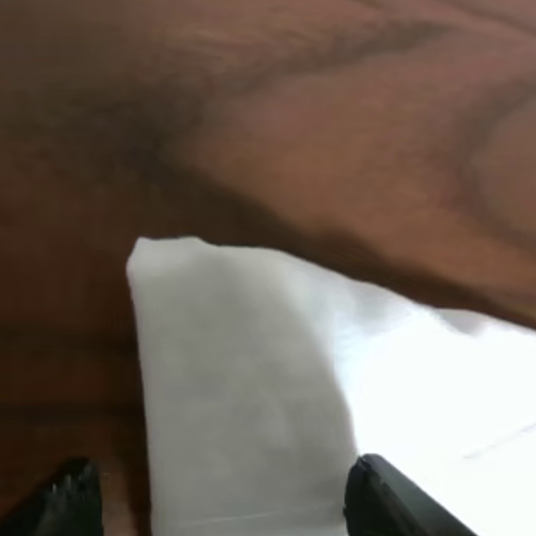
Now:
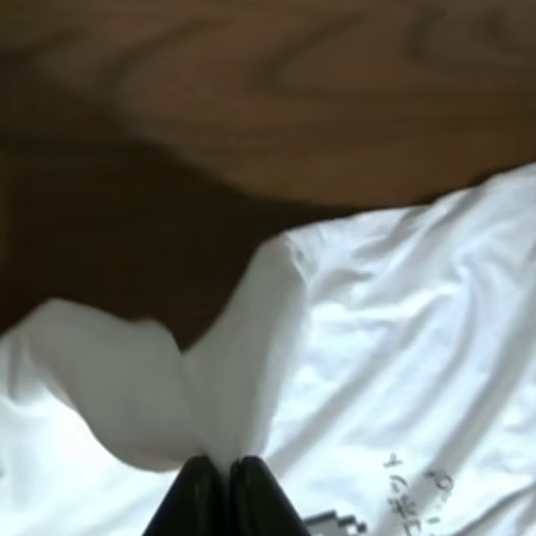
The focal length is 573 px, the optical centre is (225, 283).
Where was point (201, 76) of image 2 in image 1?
out of view
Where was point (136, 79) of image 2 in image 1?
[506, 156]
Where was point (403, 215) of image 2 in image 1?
out of view
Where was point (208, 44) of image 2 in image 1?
out of view
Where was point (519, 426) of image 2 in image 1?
out of view
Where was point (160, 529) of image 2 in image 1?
on the gripper
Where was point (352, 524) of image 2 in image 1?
out of view
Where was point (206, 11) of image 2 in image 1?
out of view
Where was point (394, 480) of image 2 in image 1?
out of view
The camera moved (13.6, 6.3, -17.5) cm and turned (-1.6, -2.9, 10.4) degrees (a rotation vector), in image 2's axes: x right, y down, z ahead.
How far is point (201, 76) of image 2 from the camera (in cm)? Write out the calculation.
In image 1: out of view, so can't triangulate
Depth by eye ≈ 35.3 cm
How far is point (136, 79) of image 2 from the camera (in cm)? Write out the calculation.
In image 1: (506, 156)
Lens distortion: small
Without the rotation = (506, 156) rotated by (1.6, 2.9, -10.4) degrees = (515, 83)
Shift in x = 515 − 136 = 379 px
Pixels from centre = 515 − 225 = 290 px
Depth = (focal length × move right − pixels from centre × move ahead) / shift = (573 × 13.6 − 290 × (-17.5)) / 379 = (7792.8 − (-5075)) / 379 = 12867.8 / 379 = 34.0 cm
